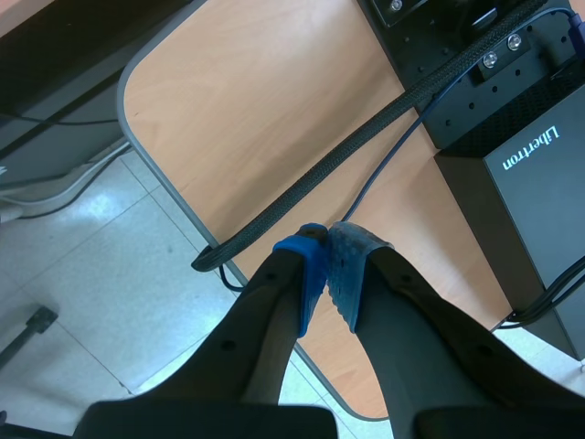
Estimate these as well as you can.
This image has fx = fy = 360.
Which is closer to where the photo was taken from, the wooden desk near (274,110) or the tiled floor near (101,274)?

The wooden desk

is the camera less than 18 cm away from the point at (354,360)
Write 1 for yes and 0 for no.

0

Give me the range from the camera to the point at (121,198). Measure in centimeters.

Approximately 104.6 cm

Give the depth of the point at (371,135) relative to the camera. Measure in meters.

Approximately 0.327 m

